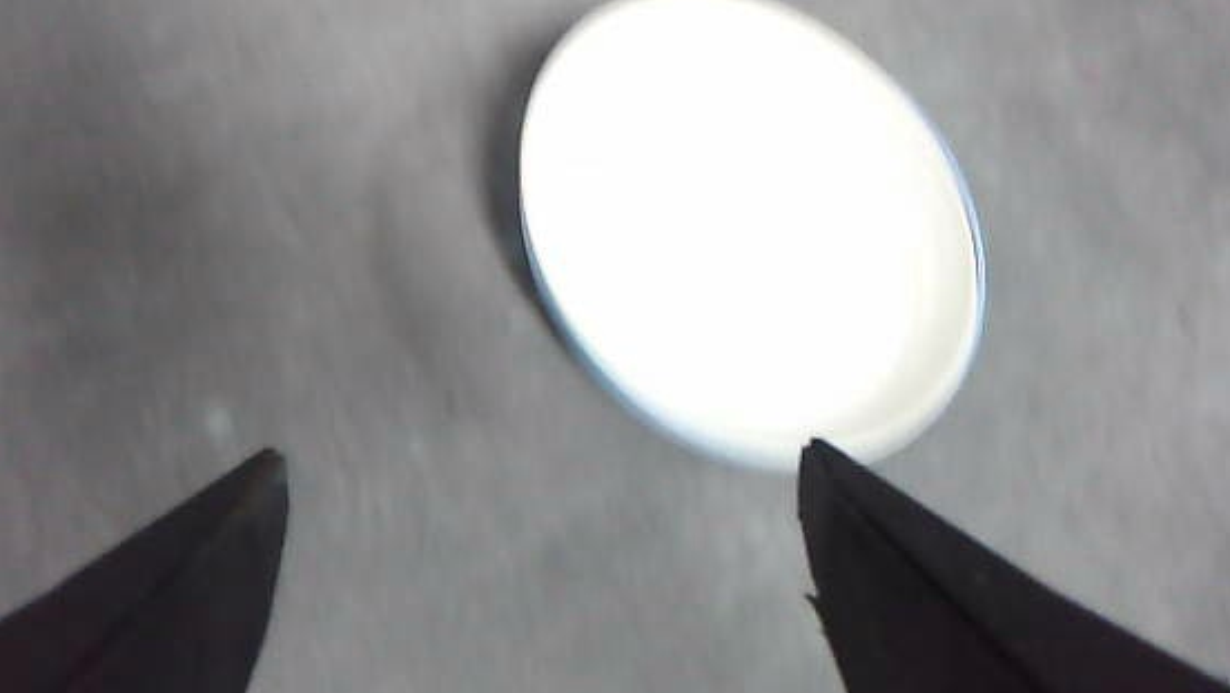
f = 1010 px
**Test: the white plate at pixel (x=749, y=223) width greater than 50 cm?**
No.

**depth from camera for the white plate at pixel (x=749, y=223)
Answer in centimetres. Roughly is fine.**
Around 43 cm.

